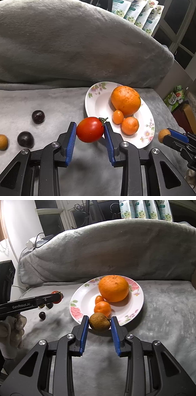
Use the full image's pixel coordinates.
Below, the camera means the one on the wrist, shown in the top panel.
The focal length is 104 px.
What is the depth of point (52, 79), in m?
0.225
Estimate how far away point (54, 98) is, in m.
0.213
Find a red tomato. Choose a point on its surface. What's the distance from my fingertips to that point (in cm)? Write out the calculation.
Where the fingertips would meet: pixel (90, 125), depth ≈ 13.1 cm
Red tomato: pixel (90, 130), depth ≈ 11.0 cm
Ahead = object depth - fingertip depth = 11.0 - 13.1 = -2.1 cm
Right of the fingertips ≈ 0.0 cm
Down from the fingertips ≈ 0.0 cm
Distance = sqrt(ahead^2 + right^2 + down^2) = sqrt((-2.1)^2 + 0.0^2 + 0.0^2) = 2.1 cm
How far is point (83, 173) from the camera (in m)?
0.130
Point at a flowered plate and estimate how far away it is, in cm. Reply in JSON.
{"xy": [92, 102], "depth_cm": 21.2}
